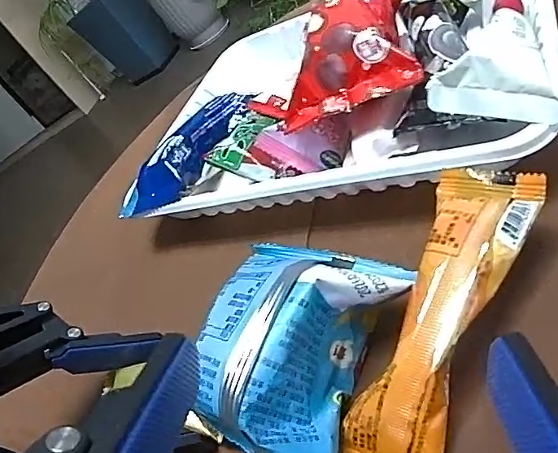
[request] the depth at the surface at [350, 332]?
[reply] 168 mm
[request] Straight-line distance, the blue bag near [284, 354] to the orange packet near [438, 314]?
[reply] 48 mm
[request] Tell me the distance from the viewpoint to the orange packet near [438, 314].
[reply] 145 mm
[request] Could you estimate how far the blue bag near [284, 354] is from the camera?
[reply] 149 mm
